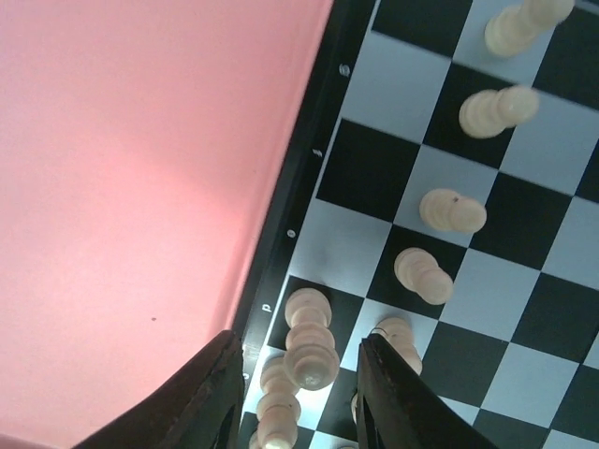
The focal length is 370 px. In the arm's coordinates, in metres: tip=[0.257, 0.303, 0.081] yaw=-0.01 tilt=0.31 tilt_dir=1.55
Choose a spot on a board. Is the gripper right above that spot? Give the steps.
Board: at (508, 351)
Going straight down, the gripper lands at: (304, 318)
Gap right in the picture ≈ 0.085 m
Gap up in the picture ≈ -0.025 m
Picture right, in the arm's axes = (cos(yaw), sin(yaw)) = (cos(-0.01), sin(-0.01)) = (1.000, -0.010)
Picture up, in the arm's axes = (-sin(yaw), cos(yaw)) = (0.010, 1.000)
Move = gap right × picture right + gap up × picture up = 0.085 × (1.000, -0.010) + (-0.025) × (0.010, 1.000) = (0.085, -0.026) m
Target = tip + move = (0.257, 0.303) + (0.085, -0.026) = (0.342, 0.277) m
Distance to move = √(0.085² + (-0.026)²) = 0.089 m
Lined up (within 0.02 m)? 0.089 ≥ 0.02, so no
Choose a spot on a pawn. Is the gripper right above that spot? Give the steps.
Pawn: at (418, 273)
Going straight down, the gripper lands at: (304, 318)
Gap right in the picture ≈ 0.040 m
Gap up in the picture ≈ 0.013 m
Picture right, in the arm's axes = (cos(yaw), sin(yaw)) = (cos(-0.01), sin(-0.01)) = (1.000, -0.010)
Picture up, in the arm's axes = (-sin(yaw), cos(yaw)) = (0.010, 1.000)
Move = gap right × picture right + gap up × picture up = 0.040 × (1.000, -0.010) + 0.013 × (0.010, 1.000) = (0.040, 0.013) m
Target = tip + move = (0.257, 0.303) + (0.040, 0.013) = (0.297, 0.316) m
Distance to move = √(0.040² + 0.013²) = 0.042 m
Lined up (within 0.02 m)? 0.042 ≥ 0.02, so no
